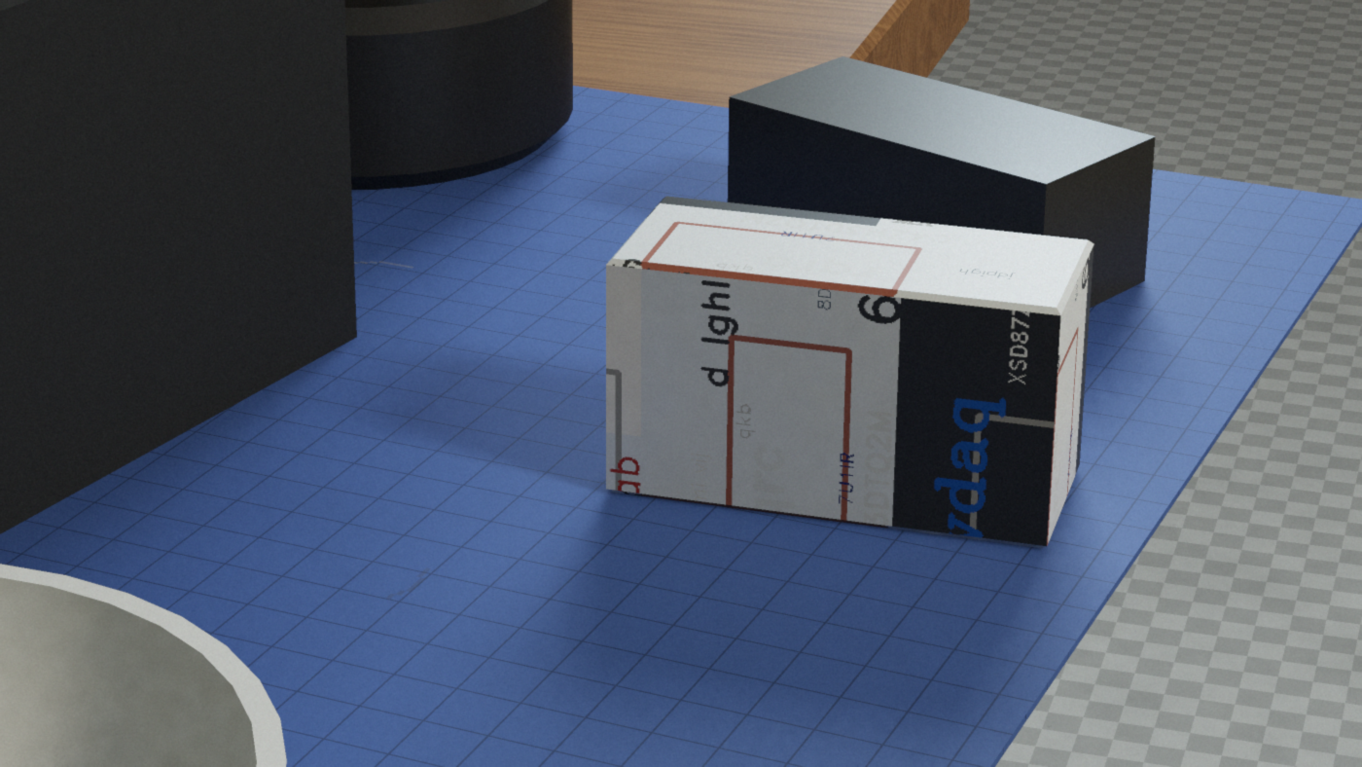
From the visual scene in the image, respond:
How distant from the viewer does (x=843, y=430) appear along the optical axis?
43.9 centimetres

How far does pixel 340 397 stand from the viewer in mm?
486

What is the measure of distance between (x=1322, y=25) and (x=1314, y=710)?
1.504 m

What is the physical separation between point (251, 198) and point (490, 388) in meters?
0.049

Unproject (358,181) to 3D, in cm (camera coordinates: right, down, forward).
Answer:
(-6.0, -3.7, 57.1)

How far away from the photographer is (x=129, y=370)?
0.458 metres

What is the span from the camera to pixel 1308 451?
7.468 ft

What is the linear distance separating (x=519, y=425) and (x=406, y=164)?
0.108m

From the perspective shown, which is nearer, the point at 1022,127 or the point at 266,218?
the point at 266,218

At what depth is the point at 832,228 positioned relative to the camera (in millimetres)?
452

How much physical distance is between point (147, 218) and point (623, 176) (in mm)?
145

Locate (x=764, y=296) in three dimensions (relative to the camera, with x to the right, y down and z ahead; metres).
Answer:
(0.012, -0.012, 0.435)

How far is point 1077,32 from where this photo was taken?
324.6cm

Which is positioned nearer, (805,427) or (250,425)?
(805,427)

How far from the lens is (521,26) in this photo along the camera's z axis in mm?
574

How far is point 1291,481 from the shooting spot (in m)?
2.228

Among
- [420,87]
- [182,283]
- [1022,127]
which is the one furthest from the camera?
[420,87]
